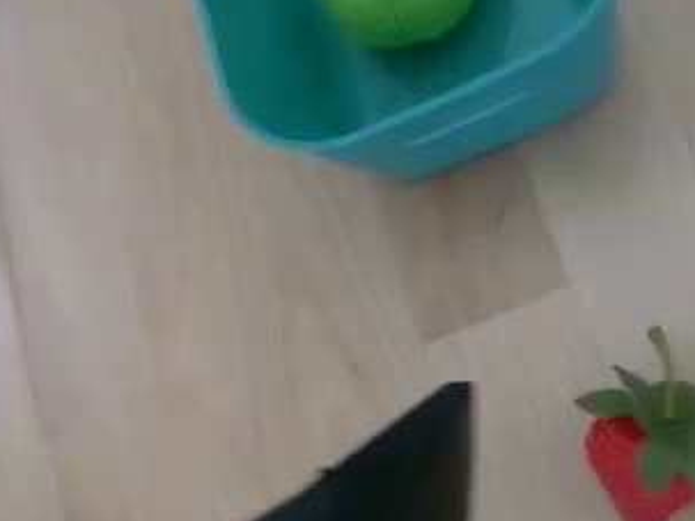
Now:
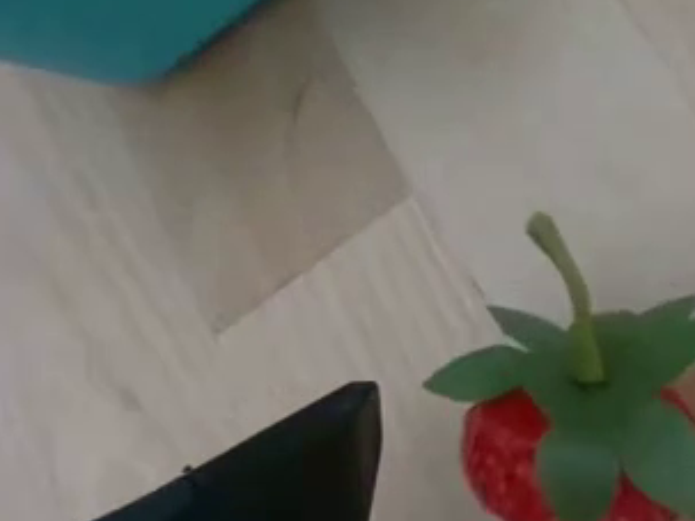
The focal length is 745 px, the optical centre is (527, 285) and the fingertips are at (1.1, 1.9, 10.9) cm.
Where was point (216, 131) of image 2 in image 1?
[444, 222]
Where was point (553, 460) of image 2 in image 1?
[643, 456]
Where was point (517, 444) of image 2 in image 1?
[623, 444]
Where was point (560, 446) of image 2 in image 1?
[648, 450]
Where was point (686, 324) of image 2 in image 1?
out of view
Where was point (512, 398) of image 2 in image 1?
[625, 420]
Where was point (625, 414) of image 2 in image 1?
[684, 438]
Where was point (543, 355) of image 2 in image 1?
[644, 400]
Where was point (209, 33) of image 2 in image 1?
[458, 167]
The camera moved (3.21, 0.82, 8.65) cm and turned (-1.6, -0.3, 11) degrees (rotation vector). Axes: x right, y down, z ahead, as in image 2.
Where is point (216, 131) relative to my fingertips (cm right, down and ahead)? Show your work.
In image 1: (444, 222)
Lens distortion: small
With the camera's turn undone = (444, 222) rotated by (1.6, 0.3, -11) degrees = (435, 218)
Parallax in x = 435 - 216 = 219 px
Pixels from centre = 435 - 527 = -92 px
Depth = (focal length * move right - pixels from centre * move ahead) / parallax = (745 * 3.21 - (-92) * 8.65) / 219 = (2391.45 - (-795.8)) / 219 = 3187.25 / 219 = 14.6 cm
Right of the camera = (x - centre x) * depth / focal length = (216 - 527) * 14.6 / 745 = -6.1 cm
Down from the camera = (y - centre y) * depth / focal length = (131 - 285) * 14.6 / 745 = -3.0 cm
Offset = (right, down, depth) - fingertips = (-6.1, -3.0, 14.6) - (1.1, 1.9, 10.9) = (-7.2, -4.9, 3.7) cm
Between the fingers? no
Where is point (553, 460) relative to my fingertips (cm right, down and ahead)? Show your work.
In image 1: (643, 456)
Lens distortion: small
With the camera's turn undone = (643, 456) rotated by (1.6, 0.3, -11) degrees = (675, 409)
Parallax in x = 675 - 553 = 122 px
Pixels from centre = 675 - 527 = 148 px
Depth = (focal length * move right - pixels from centre * move ahead) / parallax = (745 * 3.21 - 148 * 8.65) / 122 = (2391.45 - 1280.2) / 122 = 1111.25 / 122 = 9.1 cm
Right of the camera = (x - centre x) * depth / focal length = (553 - 527) * 9.1 / 745 = 0.3 cm
Down from the camera = (y - centre y) * depth / focal length = (460 - 285) * 9.1 / 745 = 2.1 cm
Offset = (right, down, depth) - fingertips = (0.3, 2.1, 9.1) - (1.1, 1.9, 10.9) = (-0.8, 0.2, -1.8) cm
Between the fingers? yes
